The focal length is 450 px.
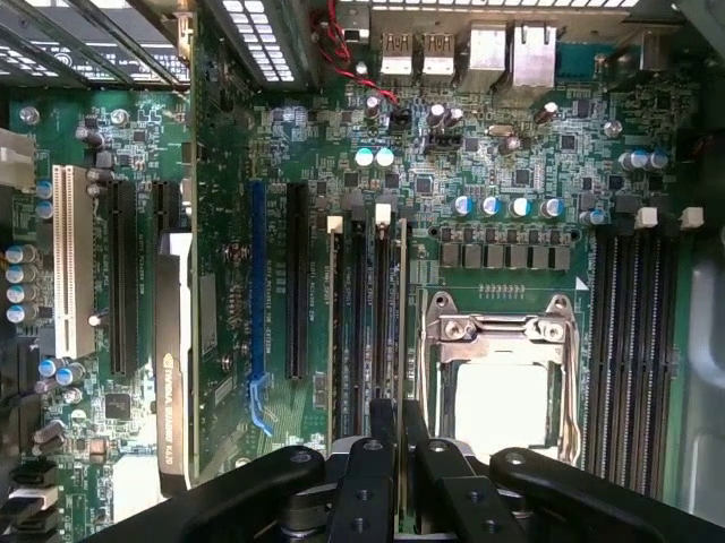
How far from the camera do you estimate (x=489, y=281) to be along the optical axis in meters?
0.209

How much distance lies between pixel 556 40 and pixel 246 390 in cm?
20.0

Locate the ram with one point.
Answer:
(402, 317)

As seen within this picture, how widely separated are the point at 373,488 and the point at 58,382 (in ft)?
0.615

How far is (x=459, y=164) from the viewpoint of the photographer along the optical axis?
0.207 metres

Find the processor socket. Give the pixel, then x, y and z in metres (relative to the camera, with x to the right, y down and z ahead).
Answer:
(499,362), at (0.064, 0.040, 0.206)

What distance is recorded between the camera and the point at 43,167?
20.6cm

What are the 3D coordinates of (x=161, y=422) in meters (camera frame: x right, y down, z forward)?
(-0.065, 0.047, 0.143)

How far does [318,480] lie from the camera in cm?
9.8

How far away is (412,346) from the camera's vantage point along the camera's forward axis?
0.689ft

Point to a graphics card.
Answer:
[170,362]

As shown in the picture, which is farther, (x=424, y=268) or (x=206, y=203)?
(x=424, y=268)

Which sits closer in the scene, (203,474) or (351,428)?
(203,474)

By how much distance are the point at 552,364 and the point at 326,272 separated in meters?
0.115

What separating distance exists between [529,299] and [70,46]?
0.216m

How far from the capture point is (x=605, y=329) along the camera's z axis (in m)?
0.208

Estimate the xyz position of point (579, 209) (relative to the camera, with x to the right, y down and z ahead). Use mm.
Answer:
(102, -31, 208)

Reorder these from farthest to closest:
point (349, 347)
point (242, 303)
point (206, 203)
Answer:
1. point (349, 347)
2. point (242, 303)
3. point (206, 203)

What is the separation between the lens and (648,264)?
0.207m

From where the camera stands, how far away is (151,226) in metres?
0.208
